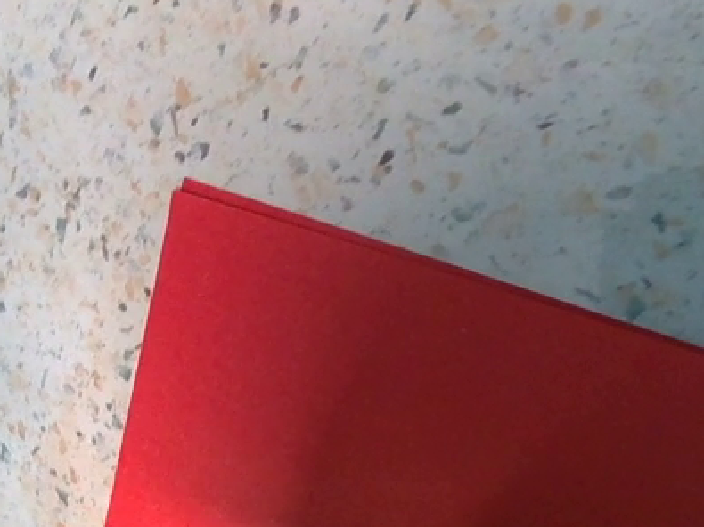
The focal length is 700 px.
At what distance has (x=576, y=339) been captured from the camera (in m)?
0.08

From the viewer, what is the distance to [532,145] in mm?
88

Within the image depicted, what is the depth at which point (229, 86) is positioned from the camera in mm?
107

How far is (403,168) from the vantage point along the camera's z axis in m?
0.10

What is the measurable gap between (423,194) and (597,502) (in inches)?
1.74

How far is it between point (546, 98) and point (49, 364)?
0.10m

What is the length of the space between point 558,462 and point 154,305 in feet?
0.22

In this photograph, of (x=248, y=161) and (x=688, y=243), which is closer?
(x=688, y=243)

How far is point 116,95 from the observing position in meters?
0.12

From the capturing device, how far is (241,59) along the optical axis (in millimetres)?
106

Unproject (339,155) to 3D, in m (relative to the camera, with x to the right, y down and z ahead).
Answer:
(-0.002, -0.015, 0.099)

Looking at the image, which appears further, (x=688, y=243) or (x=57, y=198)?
(x=57, y=198)

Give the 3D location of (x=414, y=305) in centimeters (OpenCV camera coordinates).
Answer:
(0.8, 0.6, 9.3)

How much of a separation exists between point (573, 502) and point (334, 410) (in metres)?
0.03

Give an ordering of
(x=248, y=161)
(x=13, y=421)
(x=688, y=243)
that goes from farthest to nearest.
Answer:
(x=13, y=421)
(x=248, y=161)
(x=688, y=243)

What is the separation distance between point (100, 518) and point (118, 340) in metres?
0.03

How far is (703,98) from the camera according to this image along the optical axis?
0.08 meters

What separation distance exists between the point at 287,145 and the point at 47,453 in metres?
0.07

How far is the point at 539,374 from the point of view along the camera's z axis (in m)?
0.09

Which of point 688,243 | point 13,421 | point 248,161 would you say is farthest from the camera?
point 13,421

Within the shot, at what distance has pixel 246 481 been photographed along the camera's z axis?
105 millimetres

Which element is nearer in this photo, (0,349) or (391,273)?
(391,273)

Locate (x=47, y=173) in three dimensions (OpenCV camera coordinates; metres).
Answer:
(-0.055, -0.016, 0.124)
